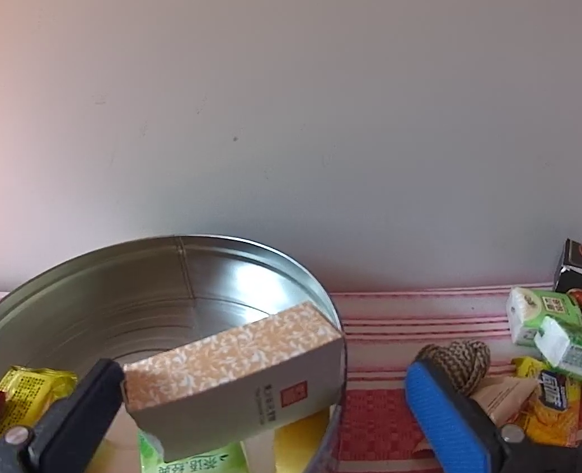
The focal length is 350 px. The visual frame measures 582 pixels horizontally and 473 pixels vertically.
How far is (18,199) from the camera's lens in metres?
0.290

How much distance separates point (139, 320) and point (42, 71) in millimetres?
254

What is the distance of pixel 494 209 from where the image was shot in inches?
10.41

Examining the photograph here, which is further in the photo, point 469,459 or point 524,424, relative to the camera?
point 524,424

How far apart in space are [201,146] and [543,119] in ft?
0.954

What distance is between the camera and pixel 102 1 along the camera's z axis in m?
0.205

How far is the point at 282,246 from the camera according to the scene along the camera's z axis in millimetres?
295

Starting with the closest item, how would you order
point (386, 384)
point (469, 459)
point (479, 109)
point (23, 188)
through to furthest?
point (469, 459) → point (386, 384) → point (479, 109) → point (23, 188)

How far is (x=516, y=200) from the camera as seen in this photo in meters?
0.259

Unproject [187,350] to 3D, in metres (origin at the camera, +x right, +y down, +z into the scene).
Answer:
(-0.036, 0.039, 0.111)

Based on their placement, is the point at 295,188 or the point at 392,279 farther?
the point at 392,279

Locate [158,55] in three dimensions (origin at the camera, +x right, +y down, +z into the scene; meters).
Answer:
(-0.100, -0.144, 0.229)

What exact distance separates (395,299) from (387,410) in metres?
0.116

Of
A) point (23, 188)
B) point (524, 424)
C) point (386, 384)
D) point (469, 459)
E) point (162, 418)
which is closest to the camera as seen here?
point (469, 459)

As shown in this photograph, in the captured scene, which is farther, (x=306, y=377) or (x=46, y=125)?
(x=46, y=125)

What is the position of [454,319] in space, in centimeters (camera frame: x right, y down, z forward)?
(13.5, 6.5, 25.4)

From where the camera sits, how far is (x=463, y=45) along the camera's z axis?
210 mm

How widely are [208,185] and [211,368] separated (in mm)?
196

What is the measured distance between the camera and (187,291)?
29.4 centimetres

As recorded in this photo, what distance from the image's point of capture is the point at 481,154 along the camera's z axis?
0.808ft

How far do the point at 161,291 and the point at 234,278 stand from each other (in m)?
0.075

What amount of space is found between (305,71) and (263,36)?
4.1cm

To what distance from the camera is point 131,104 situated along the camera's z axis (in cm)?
24.7
